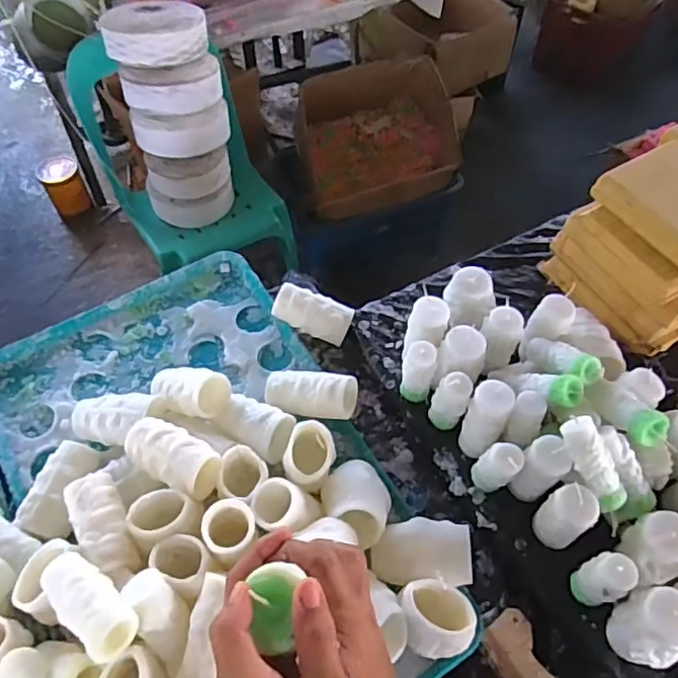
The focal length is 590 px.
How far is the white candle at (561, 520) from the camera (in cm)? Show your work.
Opposite edges: (537, 538), (593, 494)
Real size ≈ 8.2 cm
Size in the image = √((593 − 537)² + (538 − 494)²) = 71 px
Distance from the camera = focal length × real size ÷ size in the image = 590 × 8.2 ÷ 71 = 68.1 cm
